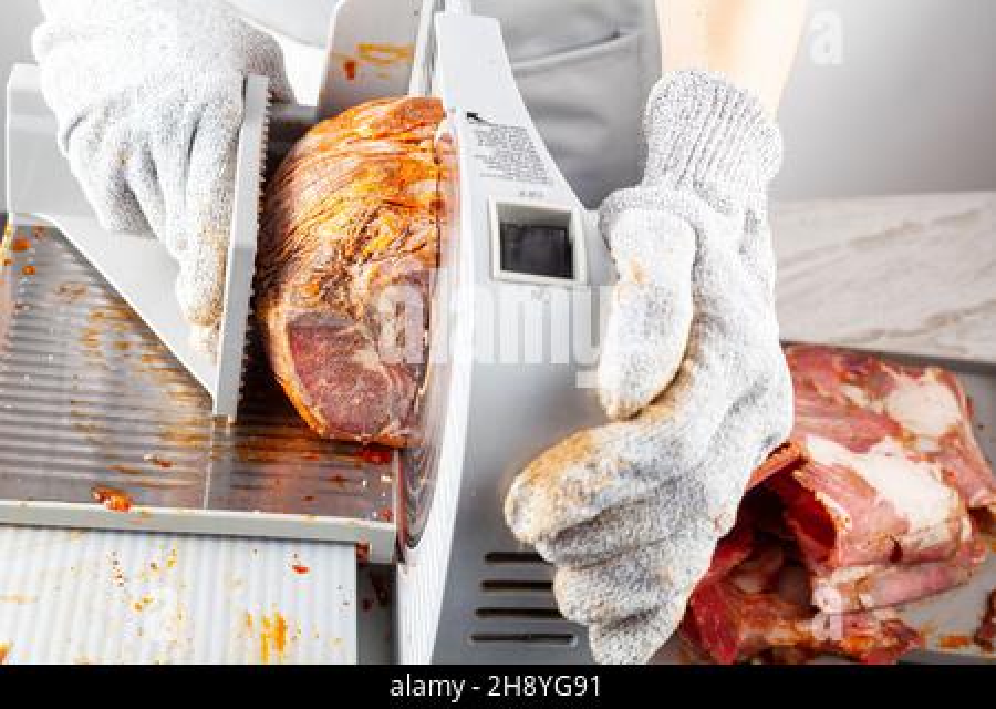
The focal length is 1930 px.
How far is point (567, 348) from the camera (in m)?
0.636
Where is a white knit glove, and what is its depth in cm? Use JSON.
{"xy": [669, 377], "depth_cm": 63.4}
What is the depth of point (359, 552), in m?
0.772
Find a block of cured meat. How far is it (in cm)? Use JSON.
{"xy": [350, 271], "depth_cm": 76.1}
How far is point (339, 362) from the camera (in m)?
0.781
